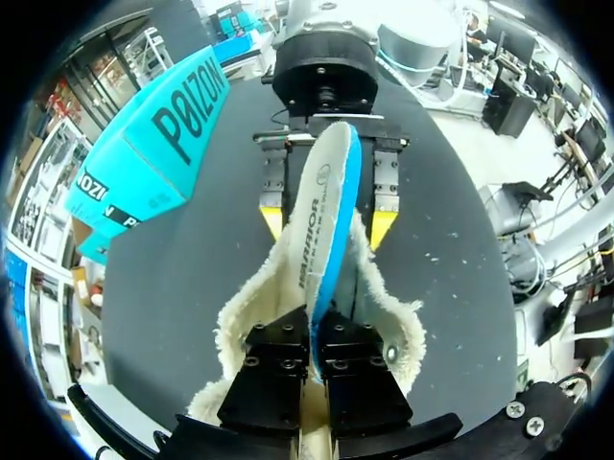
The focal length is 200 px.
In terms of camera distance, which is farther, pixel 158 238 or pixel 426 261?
pixel 158 238

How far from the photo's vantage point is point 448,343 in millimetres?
142

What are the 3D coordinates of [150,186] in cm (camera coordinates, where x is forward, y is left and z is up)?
(20.7, 22.5, 6.8)

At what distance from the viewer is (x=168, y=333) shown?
187 mm

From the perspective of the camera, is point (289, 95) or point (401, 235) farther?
point (401, 235)

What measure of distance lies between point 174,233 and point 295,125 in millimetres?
223

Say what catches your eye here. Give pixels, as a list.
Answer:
- insole [324,206]

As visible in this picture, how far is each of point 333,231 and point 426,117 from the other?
31.9 cm

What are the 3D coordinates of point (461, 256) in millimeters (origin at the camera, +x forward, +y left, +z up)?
(172, -157, -22)

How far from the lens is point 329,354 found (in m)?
0.075

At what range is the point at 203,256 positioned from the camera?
0.220 m

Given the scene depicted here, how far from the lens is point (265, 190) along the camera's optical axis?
16.8cm

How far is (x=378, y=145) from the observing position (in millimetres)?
144

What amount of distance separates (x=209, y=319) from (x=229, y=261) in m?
0.071

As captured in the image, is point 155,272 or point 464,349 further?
point 155,272

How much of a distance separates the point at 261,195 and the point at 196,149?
215 mm

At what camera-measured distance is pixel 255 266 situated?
20.4 centimetres

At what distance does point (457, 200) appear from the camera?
0.644 feet
